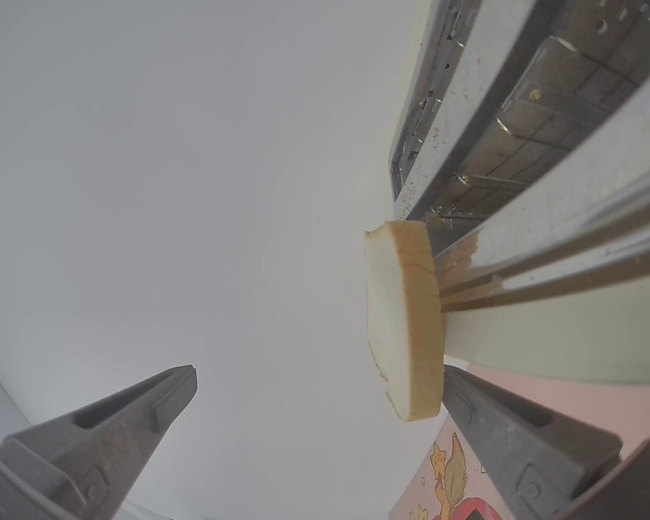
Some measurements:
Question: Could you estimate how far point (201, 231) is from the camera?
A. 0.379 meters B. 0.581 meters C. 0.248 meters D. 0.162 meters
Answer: C. 0.248 meters

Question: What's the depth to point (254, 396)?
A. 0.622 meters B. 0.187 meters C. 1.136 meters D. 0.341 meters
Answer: D. 0.341 meters

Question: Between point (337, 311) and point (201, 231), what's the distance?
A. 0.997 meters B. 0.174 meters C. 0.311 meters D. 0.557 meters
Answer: B. 0.174 meters

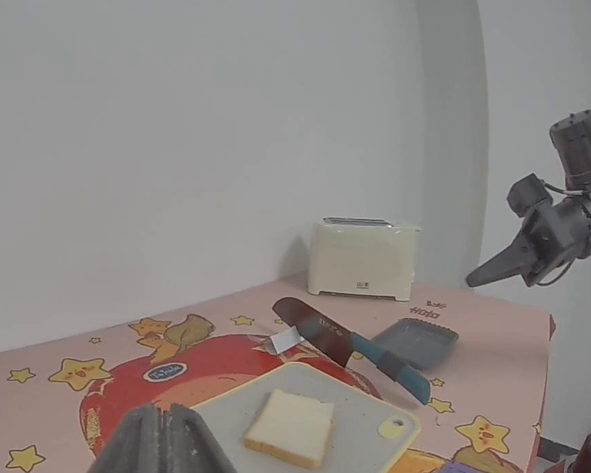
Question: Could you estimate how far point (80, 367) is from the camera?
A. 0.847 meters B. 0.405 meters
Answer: B. 0.405 meters

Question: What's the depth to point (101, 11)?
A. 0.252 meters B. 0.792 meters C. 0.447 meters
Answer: C. 0.447 meters

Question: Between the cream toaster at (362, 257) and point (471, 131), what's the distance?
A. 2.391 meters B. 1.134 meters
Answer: B. 1.134 meters

